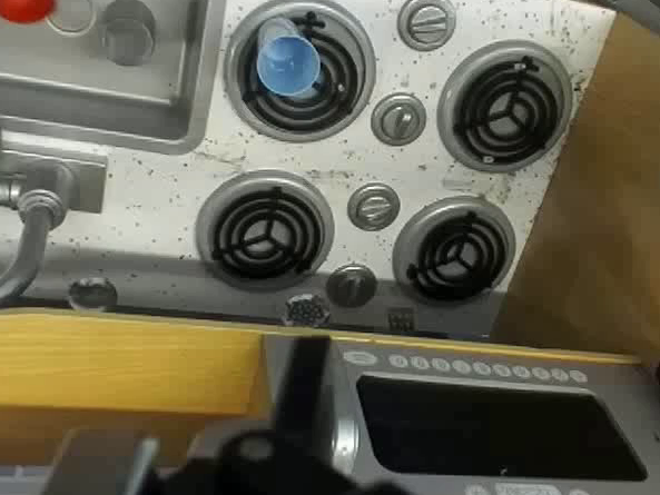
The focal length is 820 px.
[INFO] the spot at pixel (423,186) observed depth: 30.4 inches.
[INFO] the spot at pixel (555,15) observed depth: 27.9 inches.
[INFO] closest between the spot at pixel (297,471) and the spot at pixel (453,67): The spot at pixel (297,471).
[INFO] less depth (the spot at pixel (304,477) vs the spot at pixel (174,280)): The spot at pixel (304,477).
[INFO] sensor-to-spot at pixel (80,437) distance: 4.6 inches.
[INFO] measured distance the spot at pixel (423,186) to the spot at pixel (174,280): 9.9 inches.
